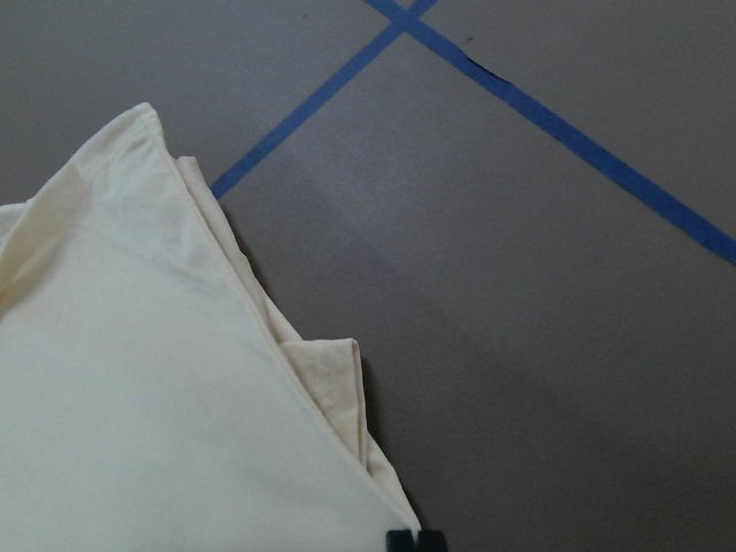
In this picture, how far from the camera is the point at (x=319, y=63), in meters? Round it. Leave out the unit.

0.30

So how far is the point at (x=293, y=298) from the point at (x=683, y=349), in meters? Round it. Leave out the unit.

0.16

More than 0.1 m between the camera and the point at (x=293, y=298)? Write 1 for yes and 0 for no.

1

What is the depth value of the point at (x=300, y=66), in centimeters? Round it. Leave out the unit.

30

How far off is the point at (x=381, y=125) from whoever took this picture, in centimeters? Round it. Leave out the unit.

27

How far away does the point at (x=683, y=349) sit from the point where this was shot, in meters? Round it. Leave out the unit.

0.20

